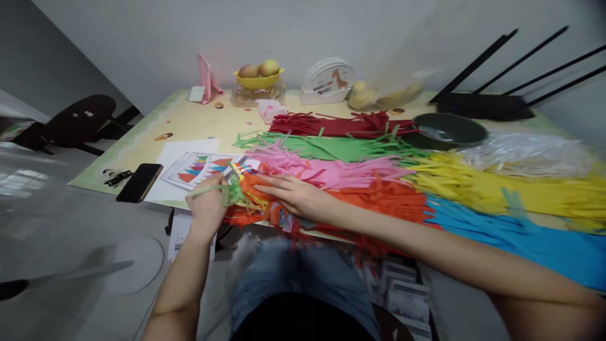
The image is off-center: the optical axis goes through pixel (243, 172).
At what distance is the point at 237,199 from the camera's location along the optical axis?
0.29m

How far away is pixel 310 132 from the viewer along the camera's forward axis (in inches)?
20.04

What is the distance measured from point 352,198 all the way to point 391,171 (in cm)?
13.6

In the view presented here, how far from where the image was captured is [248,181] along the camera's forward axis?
0.30 metres

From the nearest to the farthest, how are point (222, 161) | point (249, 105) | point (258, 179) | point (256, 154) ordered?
point (258, 179)
point (222, 161)
point (256, 154)
point (249, 105)

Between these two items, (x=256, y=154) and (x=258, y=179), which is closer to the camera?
(x=258, y=179)

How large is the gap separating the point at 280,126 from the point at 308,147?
158mm

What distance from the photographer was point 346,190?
37.6 centimetres

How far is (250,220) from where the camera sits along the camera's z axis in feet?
1.19

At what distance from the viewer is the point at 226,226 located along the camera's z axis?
643 millimetres

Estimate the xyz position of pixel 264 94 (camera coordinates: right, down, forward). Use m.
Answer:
(0.096, -0.461, 0.675)

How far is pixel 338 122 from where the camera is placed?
0.54 metres

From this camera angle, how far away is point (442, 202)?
354 mm

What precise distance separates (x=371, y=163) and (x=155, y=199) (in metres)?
0.61

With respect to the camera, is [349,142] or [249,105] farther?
[249,105]

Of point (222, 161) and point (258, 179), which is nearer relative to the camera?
point (258, 179)

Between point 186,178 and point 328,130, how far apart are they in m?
0.51

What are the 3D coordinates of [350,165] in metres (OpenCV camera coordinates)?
(0.298, -0.024, 0.418)

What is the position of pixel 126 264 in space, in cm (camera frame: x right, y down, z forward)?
(-76.5, 81.3, 98.9)

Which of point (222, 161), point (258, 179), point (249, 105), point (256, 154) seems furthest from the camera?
point (249, 105)

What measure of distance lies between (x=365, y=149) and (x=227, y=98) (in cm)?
65.3

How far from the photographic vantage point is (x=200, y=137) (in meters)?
0.58

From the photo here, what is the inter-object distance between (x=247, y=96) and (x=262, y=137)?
1.184 ft
